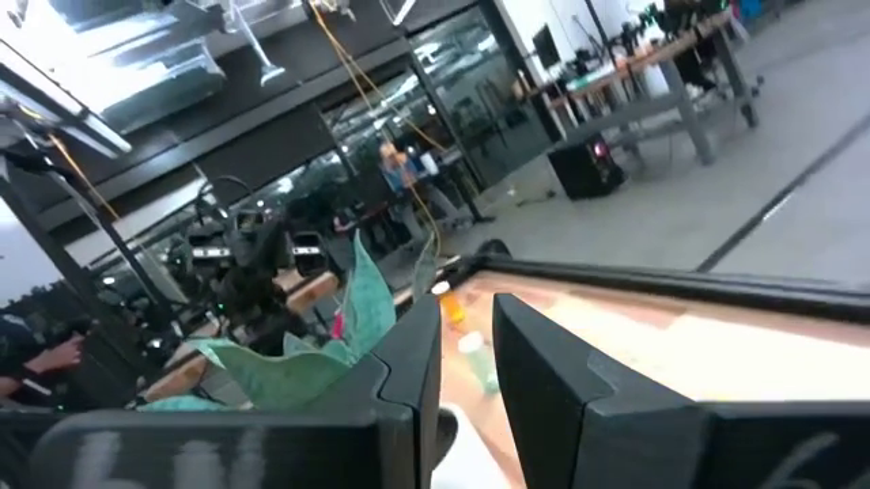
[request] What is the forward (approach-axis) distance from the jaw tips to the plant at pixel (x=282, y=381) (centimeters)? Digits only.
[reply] 9.6
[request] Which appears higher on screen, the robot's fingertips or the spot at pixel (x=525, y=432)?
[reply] the robot's fingertips
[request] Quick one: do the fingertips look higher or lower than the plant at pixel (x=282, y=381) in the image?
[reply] higher
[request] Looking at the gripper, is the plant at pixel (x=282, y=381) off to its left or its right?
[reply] left
